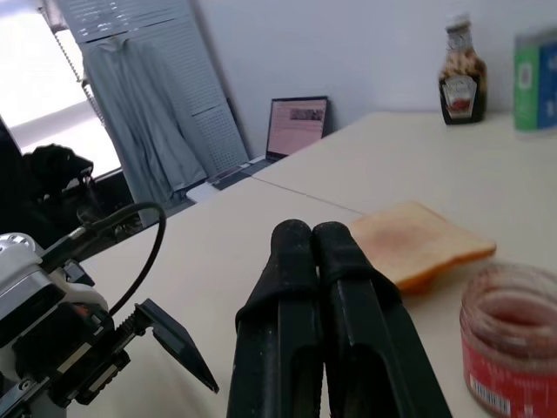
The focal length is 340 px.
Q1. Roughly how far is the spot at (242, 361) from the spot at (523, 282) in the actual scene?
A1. 20.7 centimeters

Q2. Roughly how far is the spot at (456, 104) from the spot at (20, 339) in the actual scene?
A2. 69.9 centimeters

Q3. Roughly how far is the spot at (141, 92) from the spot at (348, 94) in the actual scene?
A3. 83.1 centimeters

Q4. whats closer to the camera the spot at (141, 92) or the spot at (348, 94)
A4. The spot at (348, 94)

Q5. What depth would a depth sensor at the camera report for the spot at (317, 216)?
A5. 50.9 centimeters

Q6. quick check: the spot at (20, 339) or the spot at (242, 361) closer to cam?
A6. The spot at (242, 361)

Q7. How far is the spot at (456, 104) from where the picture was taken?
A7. 62.5 centimeters

